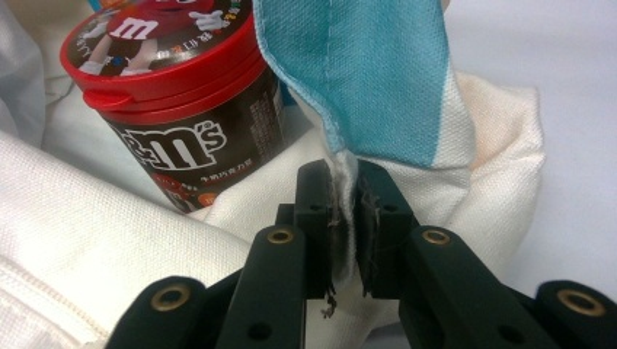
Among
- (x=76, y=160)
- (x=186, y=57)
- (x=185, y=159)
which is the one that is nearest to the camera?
(x=186, y=57)

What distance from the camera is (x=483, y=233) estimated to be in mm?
90

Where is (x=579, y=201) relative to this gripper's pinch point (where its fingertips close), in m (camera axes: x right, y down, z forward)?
(0.104, 0.005, 0.018)

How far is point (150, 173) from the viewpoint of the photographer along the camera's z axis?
4.45 inches

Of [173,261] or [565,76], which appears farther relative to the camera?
[565,76]

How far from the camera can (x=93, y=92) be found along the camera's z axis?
0.086m

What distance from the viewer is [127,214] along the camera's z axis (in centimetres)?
10.7

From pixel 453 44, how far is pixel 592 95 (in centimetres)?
8.4

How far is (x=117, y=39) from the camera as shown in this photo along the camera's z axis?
9.1 centimetres

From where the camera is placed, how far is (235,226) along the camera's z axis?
0.107 m

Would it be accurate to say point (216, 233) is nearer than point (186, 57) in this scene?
No

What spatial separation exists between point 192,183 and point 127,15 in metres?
0.058

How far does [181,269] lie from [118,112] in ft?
0.164

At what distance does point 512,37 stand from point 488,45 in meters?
0.020

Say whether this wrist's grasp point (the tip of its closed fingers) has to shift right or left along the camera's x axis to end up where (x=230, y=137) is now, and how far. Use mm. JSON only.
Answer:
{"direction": "left", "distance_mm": 35}

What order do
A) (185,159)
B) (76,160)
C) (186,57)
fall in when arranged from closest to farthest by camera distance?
(186,57), (185,159), (76,160)

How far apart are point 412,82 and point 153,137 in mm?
79

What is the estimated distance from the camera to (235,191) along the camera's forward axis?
11.7cm

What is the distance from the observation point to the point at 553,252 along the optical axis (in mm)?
119

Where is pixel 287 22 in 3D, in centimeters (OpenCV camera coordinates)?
(-0.5, -3.9, 8.2)

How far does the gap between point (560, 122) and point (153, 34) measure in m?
0.186

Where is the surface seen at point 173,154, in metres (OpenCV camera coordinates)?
(-0.044, -0.006, 0.102)

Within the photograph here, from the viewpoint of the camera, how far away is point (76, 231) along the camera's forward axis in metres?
0.107

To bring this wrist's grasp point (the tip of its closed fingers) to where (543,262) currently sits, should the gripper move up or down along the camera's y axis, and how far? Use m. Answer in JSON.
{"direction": "down", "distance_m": 0.027}

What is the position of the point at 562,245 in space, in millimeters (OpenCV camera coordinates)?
(98, 27, 120)

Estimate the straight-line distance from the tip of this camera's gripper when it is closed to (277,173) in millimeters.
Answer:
21

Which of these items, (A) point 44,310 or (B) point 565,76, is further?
(B) point 565,76
